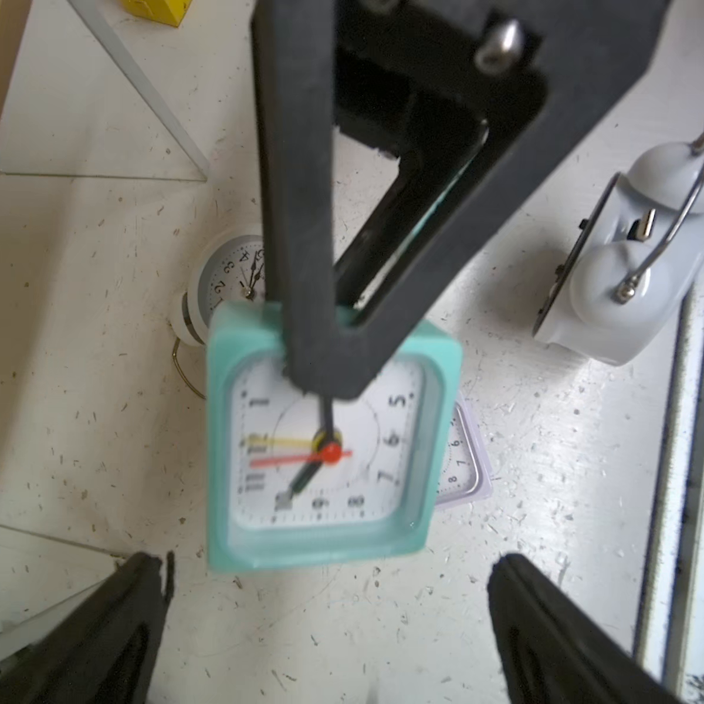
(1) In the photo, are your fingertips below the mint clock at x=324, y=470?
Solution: Yes.
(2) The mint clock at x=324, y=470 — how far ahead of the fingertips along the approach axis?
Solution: 0.5 in forward.
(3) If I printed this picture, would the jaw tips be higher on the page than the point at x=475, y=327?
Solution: No.
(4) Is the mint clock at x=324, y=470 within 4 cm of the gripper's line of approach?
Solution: yes
